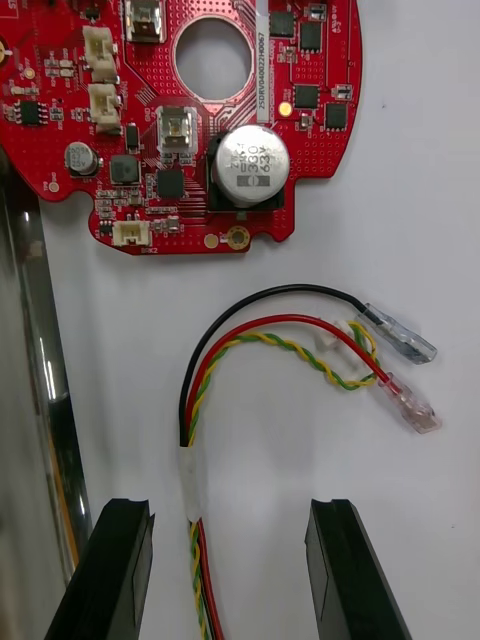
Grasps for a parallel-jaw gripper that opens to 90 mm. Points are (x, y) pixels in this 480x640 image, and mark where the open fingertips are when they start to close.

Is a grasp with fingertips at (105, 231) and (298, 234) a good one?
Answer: No

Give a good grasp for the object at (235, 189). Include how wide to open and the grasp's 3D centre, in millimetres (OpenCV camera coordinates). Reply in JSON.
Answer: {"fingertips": [[245, 94], [245, 249]], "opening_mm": 36, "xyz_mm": [3, -35, 95]}

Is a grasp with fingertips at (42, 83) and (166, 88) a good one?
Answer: Yes

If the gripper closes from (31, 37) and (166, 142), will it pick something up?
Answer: Yes

